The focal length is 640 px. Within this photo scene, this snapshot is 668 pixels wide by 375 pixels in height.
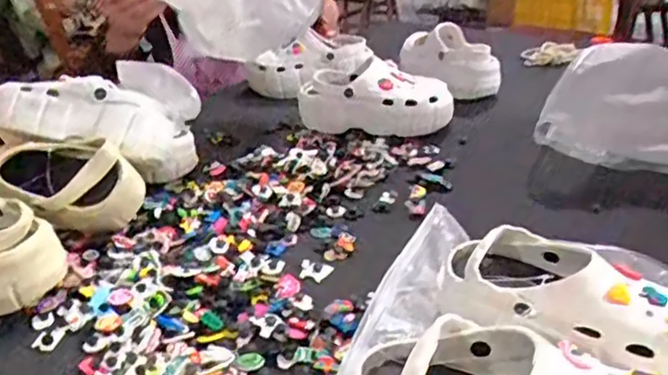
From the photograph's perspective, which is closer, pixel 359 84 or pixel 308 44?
pixel 359 84

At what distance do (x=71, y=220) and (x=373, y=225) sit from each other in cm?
36.2

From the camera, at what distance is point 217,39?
107.2cm

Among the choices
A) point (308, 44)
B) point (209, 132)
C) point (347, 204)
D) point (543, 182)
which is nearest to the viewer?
point (347, 204)

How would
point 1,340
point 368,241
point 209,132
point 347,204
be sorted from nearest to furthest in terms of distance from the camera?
point 1,340 → point 368,241 → point 347,204 → point 209,132

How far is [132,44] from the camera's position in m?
1.090

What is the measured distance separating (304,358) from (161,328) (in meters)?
0.151

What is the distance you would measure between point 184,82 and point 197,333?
0.392m

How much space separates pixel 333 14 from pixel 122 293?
0.789 metres

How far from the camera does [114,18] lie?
1.069 metres

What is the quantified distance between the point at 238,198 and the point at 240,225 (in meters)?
0.048

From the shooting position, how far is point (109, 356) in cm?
61.5

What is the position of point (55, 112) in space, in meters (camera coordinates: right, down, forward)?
(-0.349, -0.094, 0.800)

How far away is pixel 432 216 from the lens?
2.375 feet

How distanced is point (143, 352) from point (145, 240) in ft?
0.639

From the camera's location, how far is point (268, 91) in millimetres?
1235

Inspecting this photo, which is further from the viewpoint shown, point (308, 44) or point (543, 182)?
point (308, 44)

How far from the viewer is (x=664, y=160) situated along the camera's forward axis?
0.796 meters

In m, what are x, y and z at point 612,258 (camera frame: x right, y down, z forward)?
(0.263, 0.067, 0.602)

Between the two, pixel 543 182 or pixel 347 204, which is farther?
pixel 543 182

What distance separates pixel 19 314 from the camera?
26.55 inches

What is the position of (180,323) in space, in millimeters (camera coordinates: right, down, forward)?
(-155, 137, 642)

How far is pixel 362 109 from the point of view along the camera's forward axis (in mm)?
1027
